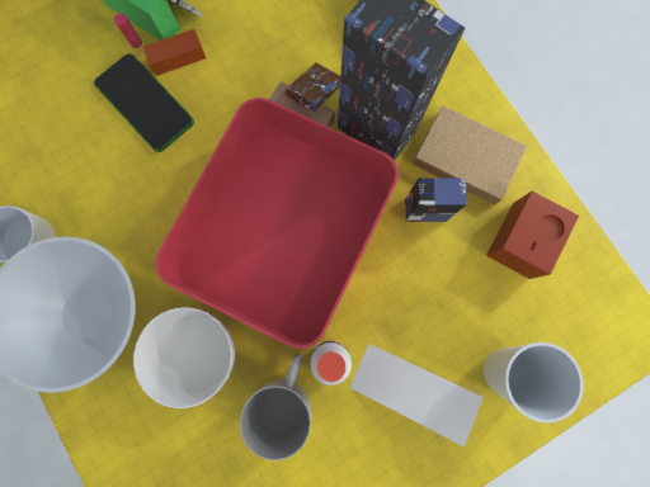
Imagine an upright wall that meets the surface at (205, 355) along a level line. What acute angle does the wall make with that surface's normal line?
about 0°

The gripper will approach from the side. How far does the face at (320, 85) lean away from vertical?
about 59°

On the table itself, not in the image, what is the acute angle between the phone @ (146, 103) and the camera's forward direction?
about 43°

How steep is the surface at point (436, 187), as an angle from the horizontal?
about 0°

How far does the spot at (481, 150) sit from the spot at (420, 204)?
about 147 mm

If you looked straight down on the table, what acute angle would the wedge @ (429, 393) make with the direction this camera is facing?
about 65°

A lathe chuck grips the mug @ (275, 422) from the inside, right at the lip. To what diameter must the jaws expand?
about 73 mm

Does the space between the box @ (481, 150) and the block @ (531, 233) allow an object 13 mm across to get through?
yes

